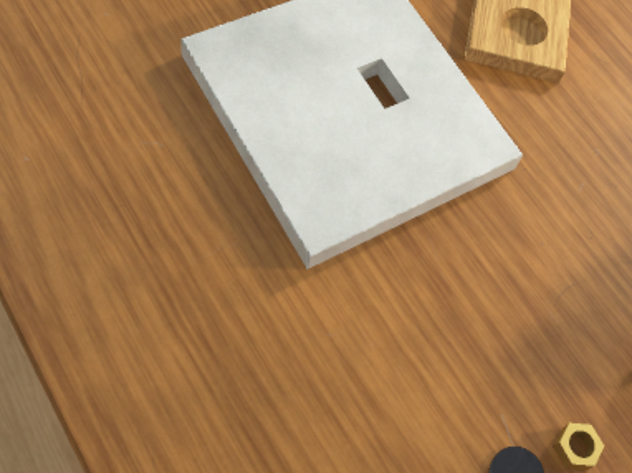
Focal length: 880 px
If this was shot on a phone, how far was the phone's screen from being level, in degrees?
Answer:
26°
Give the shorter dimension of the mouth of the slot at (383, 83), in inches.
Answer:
0.6 inches
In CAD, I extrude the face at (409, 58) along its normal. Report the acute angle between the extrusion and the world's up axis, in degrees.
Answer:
0°
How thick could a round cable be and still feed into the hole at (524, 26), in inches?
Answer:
1.0 inches
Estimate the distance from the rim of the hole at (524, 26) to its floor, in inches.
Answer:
0.3 inches
